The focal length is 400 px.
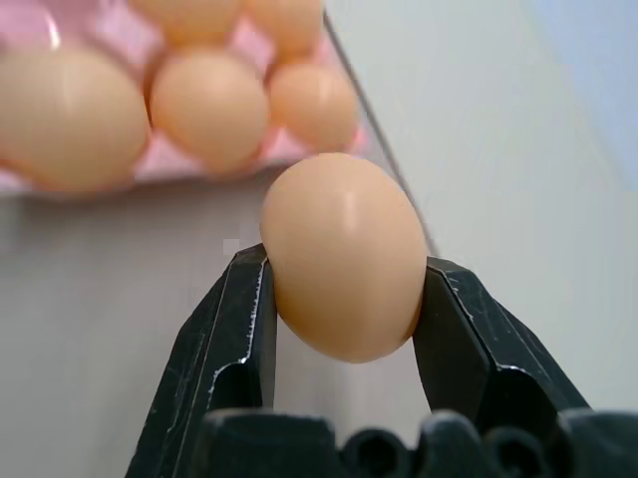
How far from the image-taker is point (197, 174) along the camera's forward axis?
0.13 m

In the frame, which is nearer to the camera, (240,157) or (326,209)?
(326,209)

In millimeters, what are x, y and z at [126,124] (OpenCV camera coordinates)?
(-50, -30, 104)

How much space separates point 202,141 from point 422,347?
8.7 cm

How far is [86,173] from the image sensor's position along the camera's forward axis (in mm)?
103

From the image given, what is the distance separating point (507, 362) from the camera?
0.203ft

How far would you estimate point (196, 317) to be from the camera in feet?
0.23

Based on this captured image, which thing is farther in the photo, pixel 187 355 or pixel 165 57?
pixel 165 57

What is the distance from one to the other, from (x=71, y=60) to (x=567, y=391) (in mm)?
131

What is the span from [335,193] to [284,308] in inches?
1.07

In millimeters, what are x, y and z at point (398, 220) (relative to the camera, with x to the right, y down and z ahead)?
(18, -4, 85)

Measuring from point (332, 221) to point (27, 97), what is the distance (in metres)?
0.08

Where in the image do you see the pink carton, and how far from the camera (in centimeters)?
[290,147], 14.8 centimeters

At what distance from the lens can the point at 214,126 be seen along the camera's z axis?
0.397 feet

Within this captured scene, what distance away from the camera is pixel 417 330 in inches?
3.46

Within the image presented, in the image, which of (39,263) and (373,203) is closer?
(373,203)

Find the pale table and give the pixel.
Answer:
(119,300)

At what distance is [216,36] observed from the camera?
0.14 metres

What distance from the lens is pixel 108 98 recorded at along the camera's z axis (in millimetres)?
101
